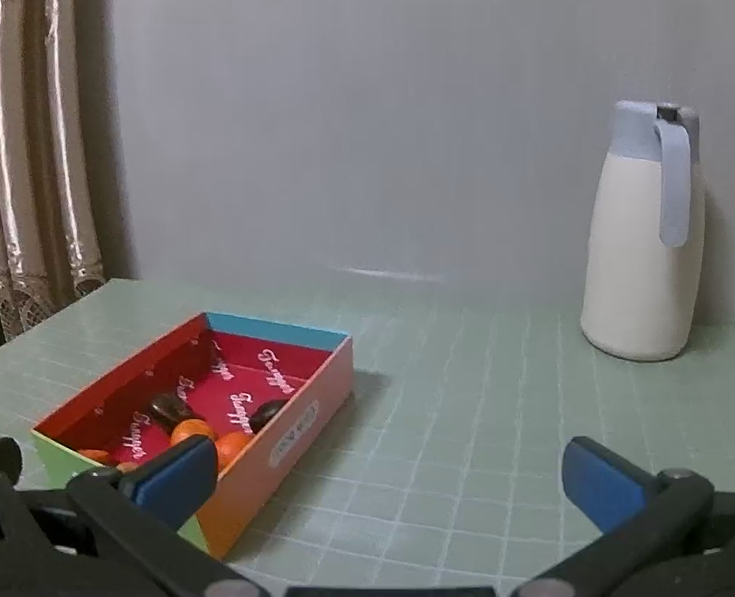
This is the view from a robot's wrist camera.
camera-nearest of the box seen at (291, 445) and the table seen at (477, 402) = the box
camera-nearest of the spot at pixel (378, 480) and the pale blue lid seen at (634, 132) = the spot at pixel (378, 480)
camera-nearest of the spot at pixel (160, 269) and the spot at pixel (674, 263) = the spot at pixel (674, 263)
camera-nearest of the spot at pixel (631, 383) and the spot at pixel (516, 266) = the spot at pixel (631, 383)
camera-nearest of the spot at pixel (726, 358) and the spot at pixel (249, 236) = the spot at pixel (726, 358)
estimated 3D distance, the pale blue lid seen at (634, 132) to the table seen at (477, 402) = 31.3cm
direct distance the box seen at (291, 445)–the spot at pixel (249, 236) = 47.6cm
